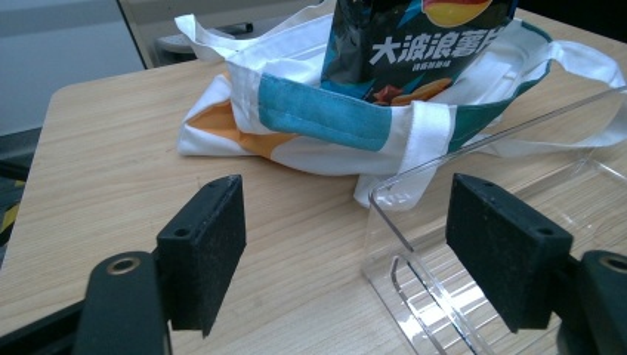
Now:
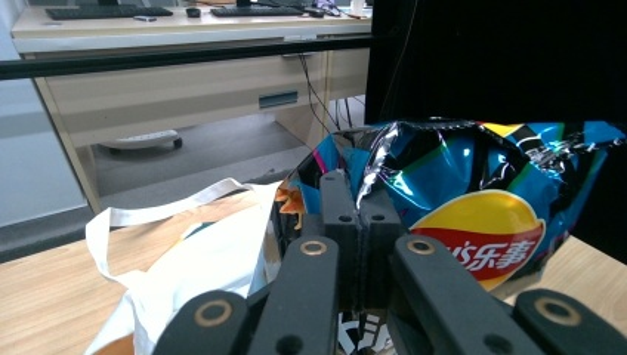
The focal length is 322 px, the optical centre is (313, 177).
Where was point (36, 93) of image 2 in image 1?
out of view
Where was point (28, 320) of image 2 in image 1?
[132, 112]
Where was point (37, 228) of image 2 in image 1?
hidden
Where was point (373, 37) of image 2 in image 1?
out of view
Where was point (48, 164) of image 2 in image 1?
[122, 56]
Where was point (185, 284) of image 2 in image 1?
hidden
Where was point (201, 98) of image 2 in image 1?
out of view
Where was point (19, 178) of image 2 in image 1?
[100, 69]
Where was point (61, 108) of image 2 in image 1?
out of view
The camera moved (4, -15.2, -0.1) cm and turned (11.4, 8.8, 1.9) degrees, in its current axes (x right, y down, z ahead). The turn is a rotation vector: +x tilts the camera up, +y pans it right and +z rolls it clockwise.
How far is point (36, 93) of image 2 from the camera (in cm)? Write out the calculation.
Match in image 1: out of view, so can't triangulate
Estimated depth ≈ 105.1 cm
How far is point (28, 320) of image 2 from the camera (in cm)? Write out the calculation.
Match in image 1: (132, 112)
Lens distortion: small
Without the rotation = (132, 112) rotated by (-11.4, -8.8, -1.9) degrees = (63, 181)
Disparity in y = 181 − 320 = -139 px
Pixels from centre = 181 − 177 = 4 px
Depth = (focal length × move down − pixels from centre × move ahead) ÷ disparity = (322 × (-15.2) − 4 × (-0.1)) ÷ (-139) = (-4894.4 − (-0.4)) ÷ (-139) = -4894 ÷ (-139) = 35.2 cm
